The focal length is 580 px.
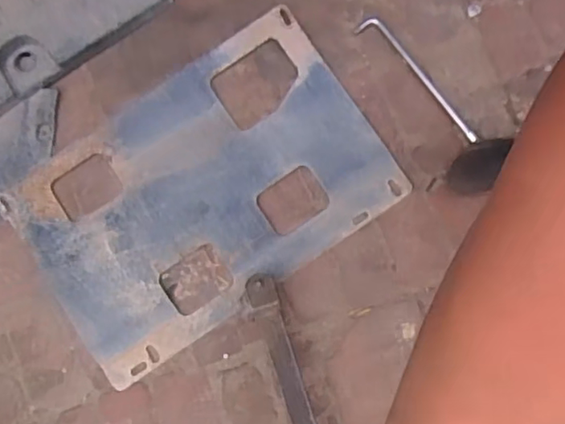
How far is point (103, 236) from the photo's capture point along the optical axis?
1.206 metres

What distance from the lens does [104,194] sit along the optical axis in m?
1.212

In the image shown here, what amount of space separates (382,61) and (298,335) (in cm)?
59.9

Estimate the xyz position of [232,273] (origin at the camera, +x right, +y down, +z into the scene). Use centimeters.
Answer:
(-10.3, 12.8, 120.6)

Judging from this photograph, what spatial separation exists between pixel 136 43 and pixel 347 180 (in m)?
0.522

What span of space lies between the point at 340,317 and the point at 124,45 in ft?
2.356

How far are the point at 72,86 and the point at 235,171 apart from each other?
378 mm

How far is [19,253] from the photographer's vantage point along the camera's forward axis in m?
1.206

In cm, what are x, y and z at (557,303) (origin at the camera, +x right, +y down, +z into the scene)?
(10.4, 3.5, 21.5)

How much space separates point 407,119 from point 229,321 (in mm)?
559

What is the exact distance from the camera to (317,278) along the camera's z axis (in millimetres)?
1202

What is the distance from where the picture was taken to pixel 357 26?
4.020 feet

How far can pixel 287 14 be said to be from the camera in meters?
1.221

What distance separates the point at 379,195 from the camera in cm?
121.0

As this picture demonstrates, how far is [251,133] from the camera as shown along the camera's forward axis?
1.226m

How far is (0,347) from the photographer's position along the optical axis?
118.5 cm

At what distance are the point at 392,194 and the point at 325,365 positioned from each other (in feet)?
1.255

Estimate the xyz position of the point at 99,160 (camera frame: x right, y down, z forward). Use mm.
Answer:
(-373, -104, 1214)
